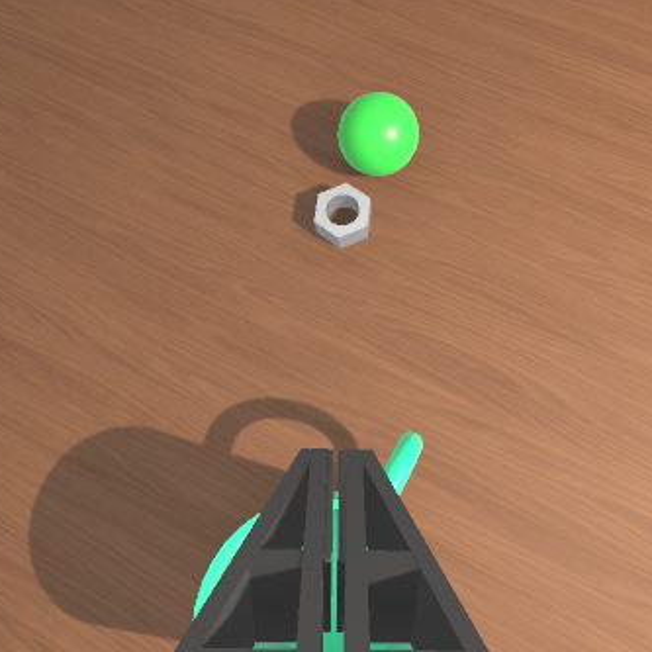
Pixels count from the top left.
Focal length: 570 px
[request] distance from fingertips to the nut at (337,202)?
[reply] The nut at (337,202) is 0.272 meters away.
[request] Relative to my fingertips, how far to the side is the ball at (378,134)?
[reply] Approximately 0.021 meters to the right.
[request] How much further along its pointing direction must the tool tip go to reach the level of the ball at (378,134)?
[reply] The ball at (378,134): 0.259 meters.
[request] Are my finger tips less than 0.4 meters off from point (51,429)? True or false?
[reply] true
